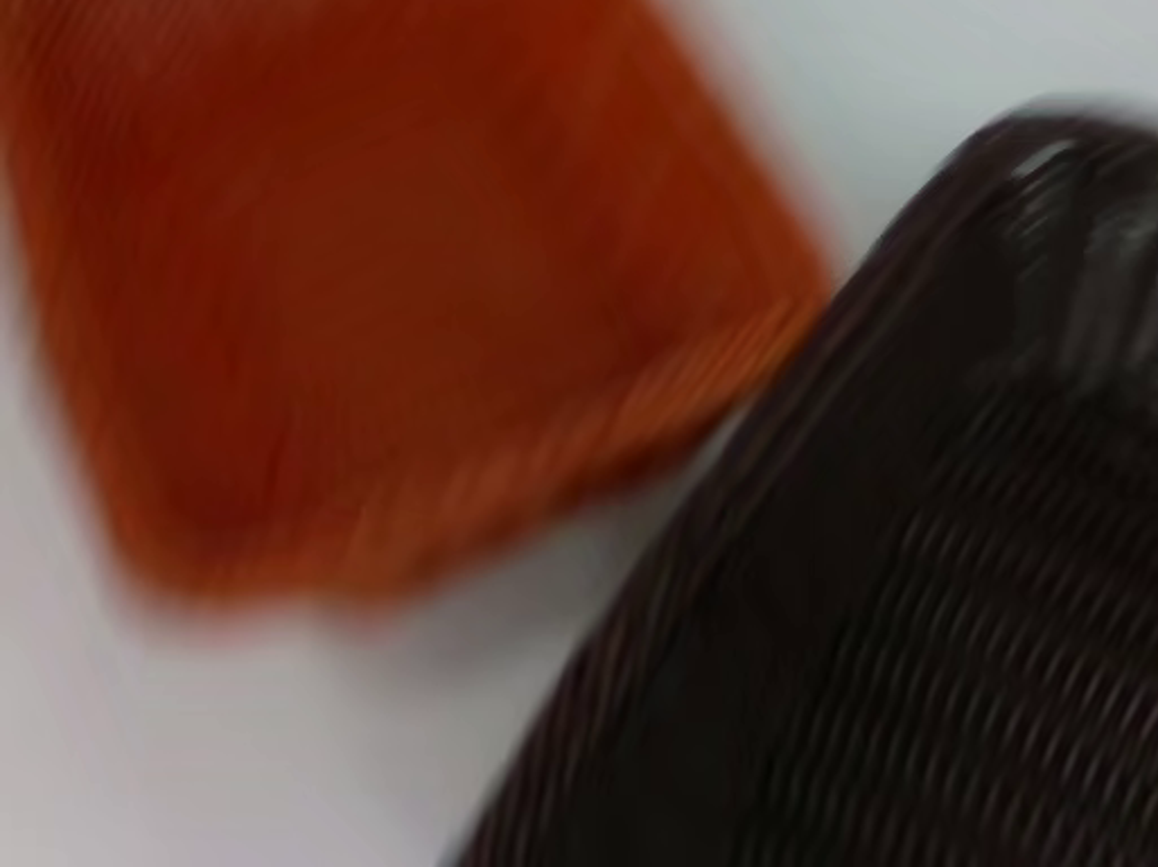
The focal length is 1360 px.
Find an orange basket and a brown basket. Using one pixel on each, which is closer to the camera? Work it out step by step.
Orange basket: pixel (384, 190), depth ≈ 49.7 cm
Brown basket: pixel (1064, 549), depth ≈ 40.9 cm
Comparison: 40.9 < 49.7
Closer: brown basket
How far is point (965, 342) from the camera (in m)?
0.416
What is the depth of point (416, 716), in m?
0.402
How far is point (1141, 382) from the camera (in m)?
0.430
